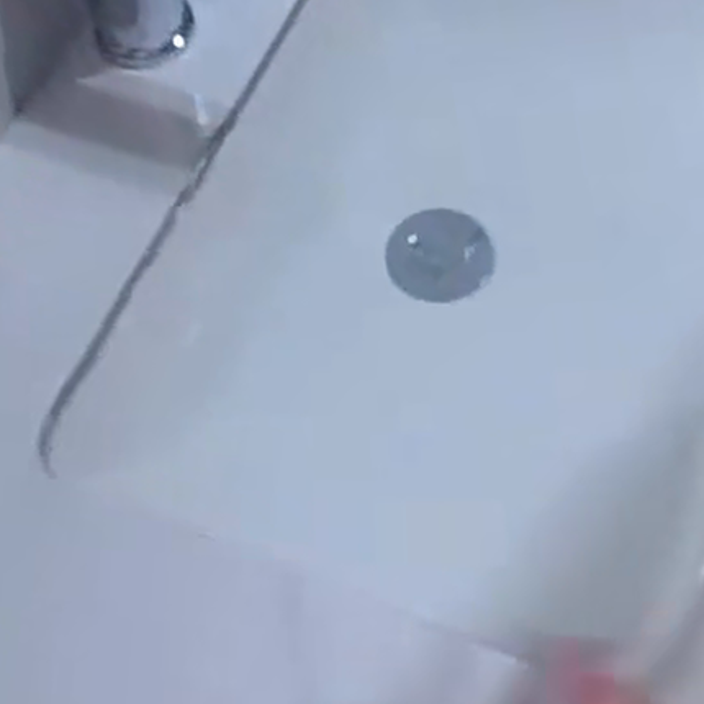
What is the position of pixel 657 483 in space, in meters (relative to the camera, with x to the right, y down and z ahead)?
(0.162, 0.070, 0.651)

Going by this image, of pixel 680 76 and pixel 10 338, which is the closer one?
pixel 10 338

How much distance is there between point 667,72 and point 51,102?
13.35 inches

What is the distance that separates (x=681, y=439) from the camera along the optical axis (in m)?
0.659

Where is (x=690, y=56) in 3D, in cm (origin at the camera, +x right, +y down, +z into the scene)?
(19.2, -16.7, 67.6)

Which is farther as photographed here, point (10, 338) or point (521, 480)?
point (521, 480)

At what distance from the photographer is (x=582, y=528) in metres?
0.644

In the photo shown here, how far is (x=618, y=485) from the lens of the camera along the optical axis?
2.124ft

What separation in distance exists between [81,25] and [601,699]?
14.68 inches

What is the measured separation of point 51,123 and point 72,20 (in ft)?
0.160

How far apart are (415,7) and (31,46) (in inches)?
9.10

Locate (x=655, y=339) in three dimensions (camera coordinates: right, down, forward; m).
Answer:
(0.170, -0.006, 0.682)

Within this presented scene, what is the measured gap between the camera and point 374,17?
689mm

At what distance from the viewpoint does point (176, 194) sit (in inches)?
21.98

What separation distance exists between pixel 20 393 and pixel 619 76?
368mm

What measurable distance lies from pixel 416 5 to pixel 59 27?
0.218m

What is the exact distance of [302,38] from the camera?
0.691m

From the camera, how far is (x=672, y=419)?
664mm

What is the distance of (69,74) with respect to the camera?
575 millimetres

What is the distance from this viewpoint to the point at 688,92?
678 millimetres
